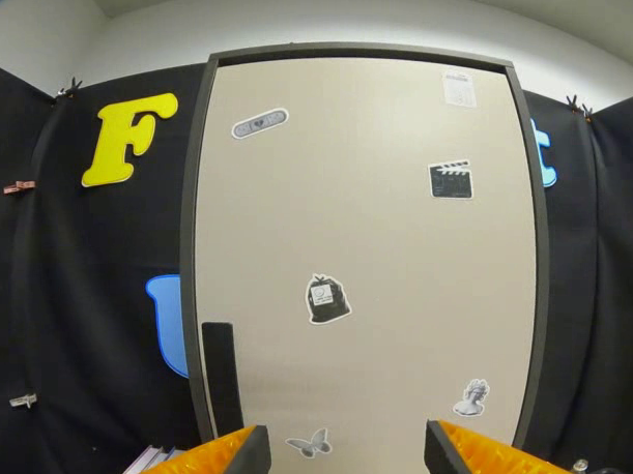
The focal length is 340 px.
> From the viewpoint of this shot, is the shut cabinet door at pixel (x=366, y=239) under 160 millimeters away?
nope
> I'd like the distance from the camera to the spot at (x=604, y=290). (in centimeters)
approximately 74 centimeters
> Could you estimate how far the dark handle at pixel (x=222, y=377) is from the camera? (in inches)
approximately 13 inches
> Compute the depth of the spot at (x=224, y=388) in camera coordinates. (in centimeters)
approximately 32 centimeters
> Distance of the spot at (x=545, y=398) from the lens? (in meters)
approximately 0.77 meters
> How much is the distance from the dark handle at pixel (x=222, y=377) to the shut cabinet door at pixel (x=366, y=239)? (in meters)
approximately 0.22 meters
